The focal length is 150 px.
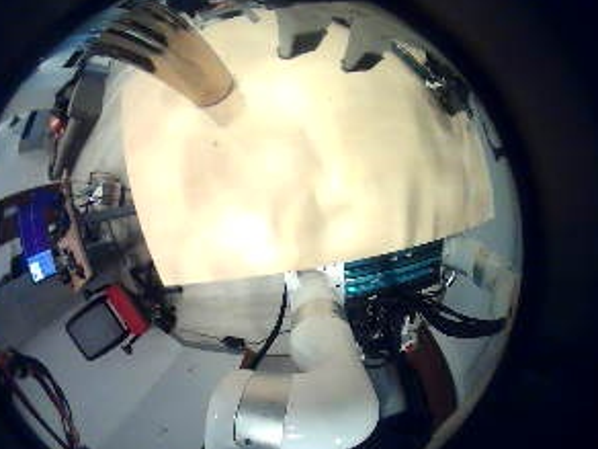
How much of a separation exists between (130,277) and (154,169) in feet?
7.188

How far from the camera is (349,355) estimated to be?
14.4 cm

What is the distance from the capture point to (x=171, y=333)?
1.227m

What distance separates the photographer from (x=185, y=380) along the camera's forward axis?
71.8 centimetres

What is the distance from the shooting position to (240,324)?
1228mm

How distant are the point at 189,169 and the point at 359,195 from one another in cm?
35.3

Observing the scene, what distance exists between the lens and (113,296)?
0.533m

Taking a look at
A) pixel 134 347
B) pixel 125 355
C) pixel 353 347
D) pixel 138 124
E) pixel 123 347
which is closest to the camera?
pixel 353 347

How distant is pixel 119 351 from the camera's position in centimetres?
48.4

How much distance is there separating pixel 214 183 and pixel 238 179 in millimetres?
55

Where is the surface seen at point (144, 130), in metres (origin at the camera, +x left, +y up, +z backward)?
(0.375, 0.289, -0.239)

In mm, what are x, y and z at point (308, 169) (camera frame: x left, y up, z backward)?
(-21, 101, -289)

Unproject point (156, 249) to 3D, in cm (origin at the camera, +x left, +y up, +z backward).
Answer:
(38.5, -5.8, -29.5)

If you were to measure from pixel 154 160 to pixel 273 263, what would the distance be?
393 mm

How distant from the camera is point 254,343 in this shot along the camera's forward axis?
1.266 m

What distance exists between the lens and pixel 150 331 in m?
1.059

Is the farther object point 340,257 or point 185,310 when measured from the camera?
point 185,310

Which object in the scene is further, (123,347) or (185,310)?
(185,310)

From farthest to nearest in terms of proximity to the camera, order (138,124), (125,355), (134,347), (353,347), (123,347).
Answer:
(134,347) → (125,355) → (123,347) → (138,124) → (353,347)

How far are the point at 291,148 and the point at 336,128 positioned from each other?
9.7 cm

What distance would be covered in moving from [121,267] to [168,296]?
99.6 centimetres

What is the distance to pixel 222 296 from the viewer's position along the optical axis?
3.838 feet

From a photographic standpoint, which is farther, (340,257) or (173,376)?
(173,376)
